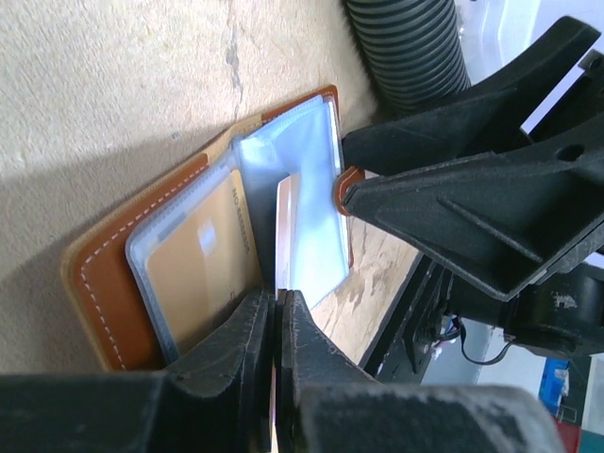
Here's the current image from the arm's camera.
[request] Can you tell how far the point at column 69, row 243 is from the camera? Give it in cm.
[reply] 10.6 centimeters
[request] distance camera the point at column 403, row 375
Give it in cm.
[reply] 38.7 centimeters
[request] Which of the point at column 389, row 202 and the point at column 322, row 233 is at the greater distance from the camera?
[reply] The point at column 322, row 233
